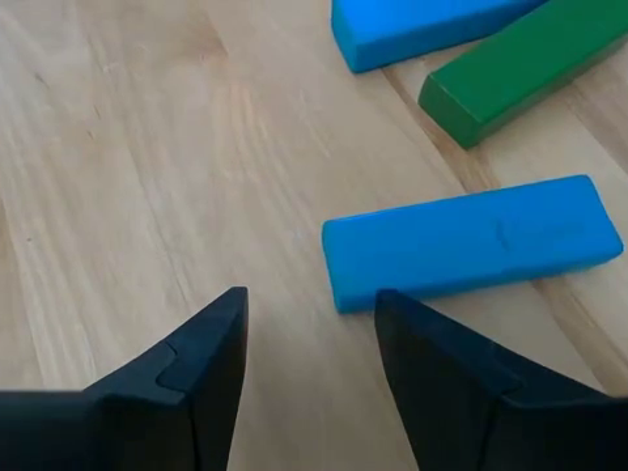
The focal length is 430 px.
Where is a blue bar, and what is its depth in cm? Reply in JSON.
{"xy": [474, 242], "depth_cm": 11.3}
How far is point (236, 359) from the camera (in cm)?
8.9
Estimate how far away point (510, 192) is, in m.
0.117
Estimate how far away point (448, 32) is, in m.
0.146
